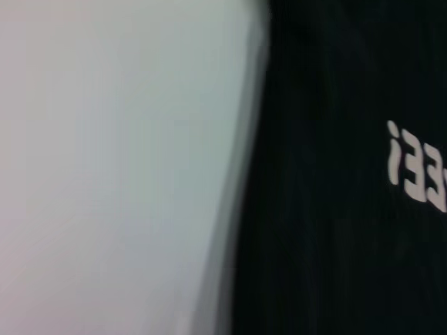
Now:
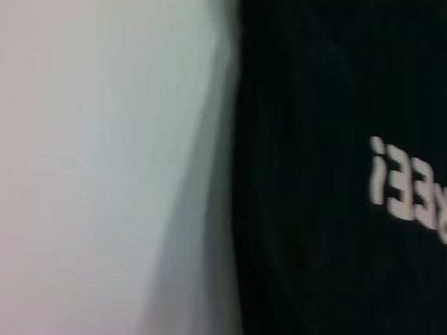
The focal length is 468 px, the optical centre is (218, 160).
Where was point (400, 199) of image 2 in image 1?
[414, 181]
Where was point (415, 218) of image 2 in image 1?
[427, 200]
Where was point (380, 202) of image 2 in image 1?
[396, 182]
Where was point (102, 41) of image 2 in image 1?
[153, 17]
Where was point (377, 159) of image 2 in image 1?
[393, 141]
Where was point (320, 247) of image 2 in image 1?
[346, 220]
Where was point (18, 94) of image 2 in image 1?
[85, 61]
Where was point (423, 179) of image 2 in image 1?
[434, 164]
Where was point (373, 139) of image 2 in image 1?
[389, 123]
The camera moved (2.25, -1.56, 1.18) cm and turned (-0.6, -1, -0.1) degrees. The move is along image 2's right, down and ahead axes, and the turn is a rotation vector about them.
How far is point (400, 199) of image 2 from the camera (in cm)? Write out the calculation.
Same point in image 1: (414, 181)
Lens distortion: small
Corrected for the turn = (414, 181) rotated by (0.6, 1, 0.1) degrees = (424, 177)
Shift in x = 424 - 400 = 24 px
Pixels from centre = 424 - 218 = 206 px
Depth = (focal length * move right - pixels from centre * move ahead) / shift = (468 * 2.25 - 206 * 1.18) / 24 = (1053 - 243.08) / 24 = 809.92 / 24 = 33.7 cm
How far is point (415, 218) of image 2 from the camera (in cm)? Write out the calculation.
Same point in image 1: (427, 200)
Lens distortion: small
Corrected for the turn = (427, 200) rotated by (0.6, 1, 0.1) degrees = (437, 196)
Shift in x = 437 - 415 = 22 px
Pixels from centre = 437 - 218 = 219 px
Depth = (focal length * move right - pixels from centre * move ahead) / shift = (468 * 2.25 - 219 * 1.18) / 22 = (1053 - 258.42) / 22 = 794.58 / 22 = 36.1 cm
